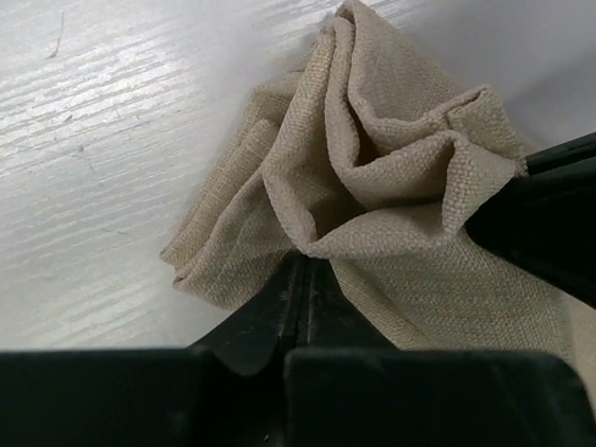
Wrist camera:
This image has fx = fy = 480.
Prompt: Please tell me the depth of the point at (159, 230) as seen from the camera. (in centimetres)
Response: Around 14.7 cm

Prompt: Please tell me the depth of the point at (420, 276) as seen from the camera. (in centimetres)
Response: Around 11.7 cm

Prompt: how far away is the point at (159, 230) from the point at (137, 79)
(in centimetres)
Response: Around 4.4 cm

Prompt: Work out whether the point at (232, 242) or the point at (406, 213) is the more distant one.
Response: The point at (232, 242)

